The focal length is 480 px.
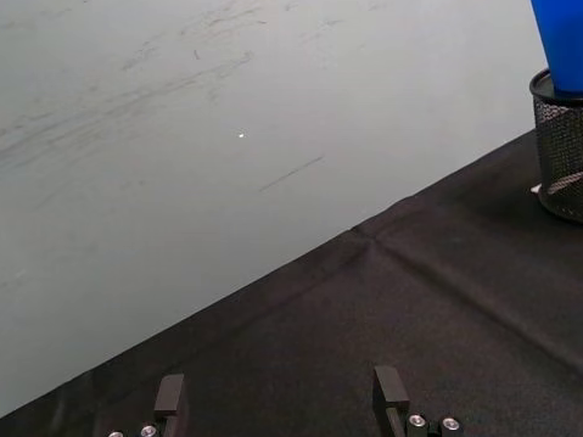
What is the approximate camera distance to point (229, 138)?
68.2cm

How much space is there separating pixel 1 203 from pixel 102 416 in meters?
0.373

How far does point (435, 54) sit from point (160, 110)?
449 millimetres

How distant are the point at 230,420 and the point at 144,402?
0.257 feet

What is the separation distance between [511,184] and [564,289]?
0.140 meters

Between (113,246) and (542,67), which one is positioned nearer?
(113,246)

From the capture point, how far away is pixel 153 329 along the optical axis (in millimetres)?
735

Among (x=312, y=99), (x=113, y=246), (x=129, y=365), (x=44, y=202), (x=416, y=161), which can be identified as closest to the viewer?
(x=129, y=365)

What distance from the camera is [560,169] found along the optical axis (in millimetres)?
353

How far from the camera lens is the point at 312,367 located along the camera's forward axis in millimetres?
325

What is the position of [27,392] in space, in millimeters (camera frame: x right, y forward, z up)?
(-388, 688, -256)

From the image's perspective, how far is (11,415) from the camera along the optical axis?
381 mm

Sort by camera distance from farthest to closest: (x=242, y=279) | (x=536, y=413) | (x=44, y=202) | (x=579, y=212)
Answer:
(x=242, y=279)
(x=44, y=202)
(x=579, y=212)
(x=536, y=413)

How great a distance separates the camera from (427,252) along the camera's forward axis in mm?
385

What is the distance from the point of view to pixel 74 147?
1.976 ft

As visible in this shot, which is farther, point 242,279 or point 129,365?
point 242,279

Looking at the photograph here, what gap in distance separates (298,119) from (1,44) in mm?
401

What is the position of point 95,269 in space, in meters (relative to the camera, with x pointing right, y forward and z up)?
(-0.278, 0.666, -0.072)

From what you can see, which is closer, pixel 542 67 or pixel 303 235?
pixel 303 235

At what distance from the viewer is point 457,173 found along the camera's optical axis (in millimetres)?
467

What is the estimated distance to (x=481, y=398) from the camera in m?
0.267

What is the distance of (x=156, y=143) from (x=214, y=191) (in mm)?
112

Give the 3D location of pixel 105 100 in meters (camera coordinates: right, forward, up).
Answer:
(-0.240, 0.599, 0.152)
